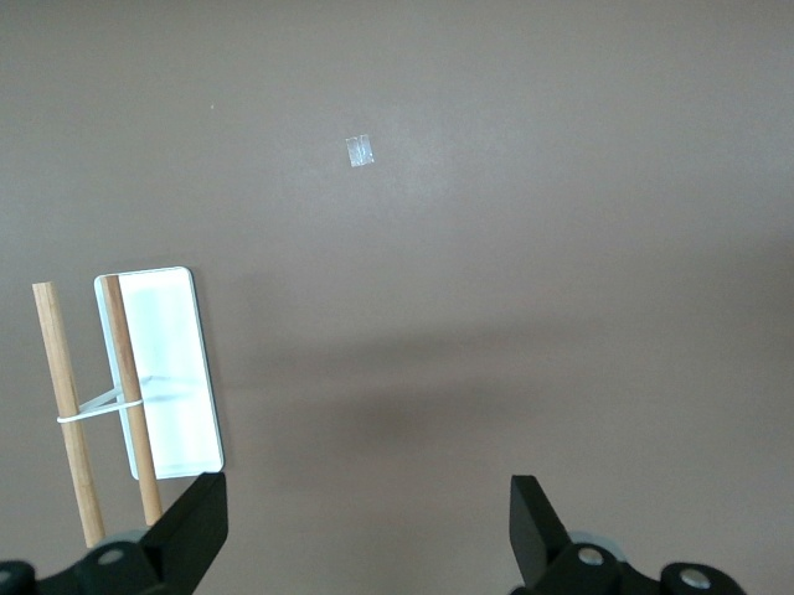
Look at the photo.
Prompt: how should u move the fingers to reach the wooden stick near column 47, row 306 (side, height, depth)
In millimetres, please. Count right and down and forward as positive.
Response: -284, -38, 236

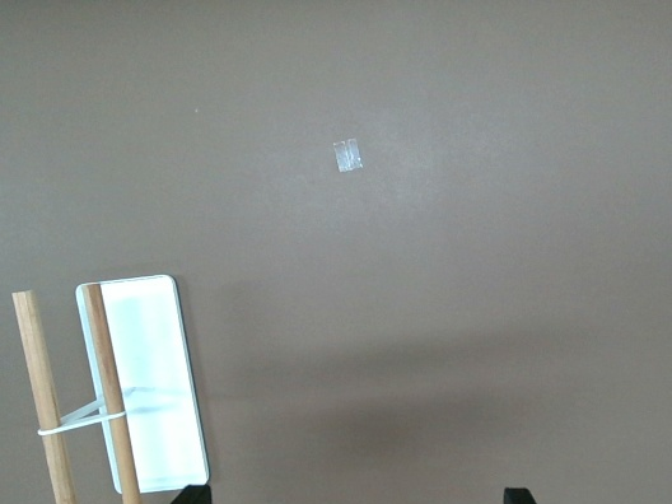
Prompt: how should u move the fingers to reach the wooden stick near column 26, row 306 (side, height, depth)
In millimetres, please. Count right and down and forward as positive.
Response: -284, -46, 234

